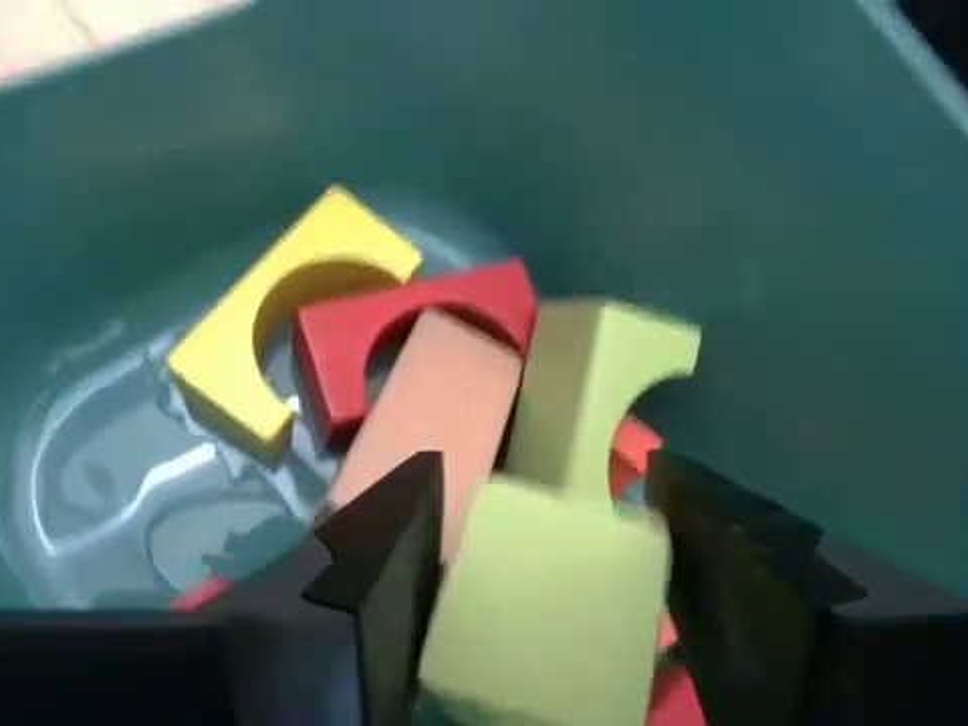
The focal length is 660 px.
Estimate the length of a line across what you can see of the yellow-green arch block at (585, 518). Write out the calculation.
Physical span ≈ 2.5 cm
Edges: (475, 500), (666, 532)
Apparent span = √((666 - 475)² + (532 - 500)²) = 194 px
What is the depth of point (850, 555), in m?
0.070
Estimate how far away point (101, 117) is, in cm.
11.5
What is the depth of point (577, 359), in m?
0.145
